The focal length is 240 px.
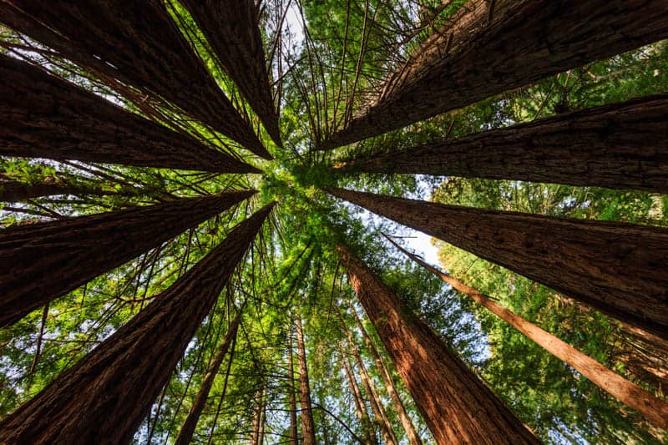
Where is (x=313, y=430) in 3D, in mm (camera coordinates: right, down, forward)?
(-341, 3464, 3994)

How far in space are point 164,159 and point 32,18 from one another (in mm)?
1217

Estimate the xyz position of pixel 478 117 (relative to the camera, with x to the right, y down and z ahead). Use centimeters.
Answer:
(306, -222, 507)

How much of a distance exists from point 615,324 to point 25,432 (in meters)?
8.50

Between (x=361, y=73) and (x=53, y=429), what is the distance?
468cm

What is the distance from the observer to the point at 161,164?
2570mm

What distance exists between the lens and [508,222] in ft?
7.98

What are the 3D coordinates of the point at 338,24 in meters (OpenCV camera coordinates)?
(0.09, -3.87, 4.68)

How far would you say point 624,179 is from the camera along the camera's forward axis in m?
1.89

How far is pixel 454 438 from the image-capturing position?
1981mm

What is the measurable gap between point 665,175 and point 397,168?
3.27 metres

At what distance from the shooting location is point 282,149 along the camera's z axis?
7.02 meters

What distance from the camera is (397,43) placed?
362 cm

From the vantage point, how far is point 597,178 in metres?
2.03

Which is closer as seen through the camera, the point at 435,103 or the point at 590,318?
the point at 435,103

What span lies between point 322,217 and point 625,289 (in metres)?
4.32

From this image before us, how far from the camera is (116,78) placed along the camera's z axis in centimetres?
200

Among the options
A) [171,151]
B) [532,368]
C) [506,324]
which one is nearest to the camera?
[171,151]

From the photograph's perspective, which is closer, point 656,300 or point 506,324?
point 656,300

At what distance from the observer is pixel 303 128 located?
6598 mm

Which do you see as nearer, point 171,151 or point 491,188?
point 171,151

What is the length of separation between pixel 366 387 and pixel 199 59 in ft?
27.9

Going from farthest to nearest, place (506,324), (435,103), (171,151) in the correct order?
(506,324), (435,103), (171,151)
